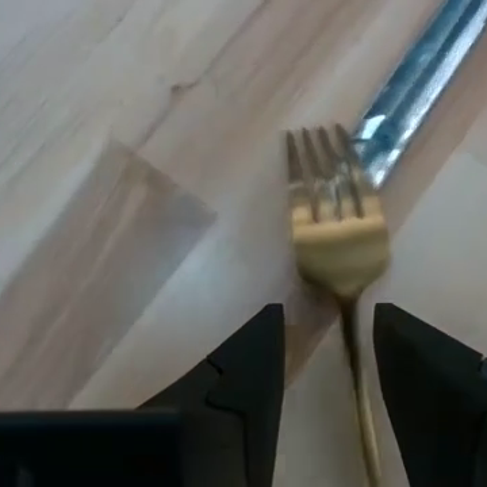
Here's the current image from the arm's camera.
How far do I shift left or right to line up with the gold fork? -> 0.2 centimetres right
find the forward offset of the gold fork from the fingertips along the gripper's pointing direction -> 0.9 centimetres
